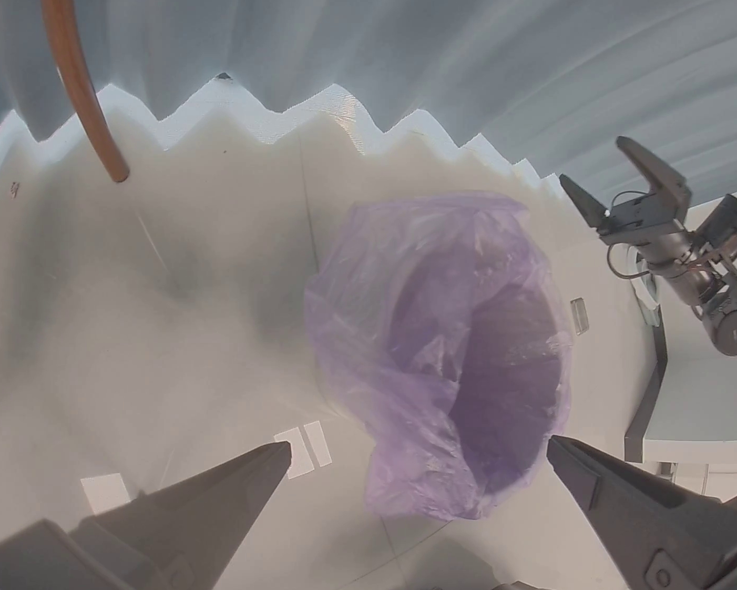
Let me know the depth of the spot at (x=266, y=362). Report lengths in cm. Answer: 35 cm
For this image, determine the depth of the spot at (x=565, y=215). Report lengths in cm. Answer: 86 cm
Estimate the distance that separates the spot at (x=565, y=215) and the spot at (x=259, y=243). Report lengths in cm. Answer: 104 cm
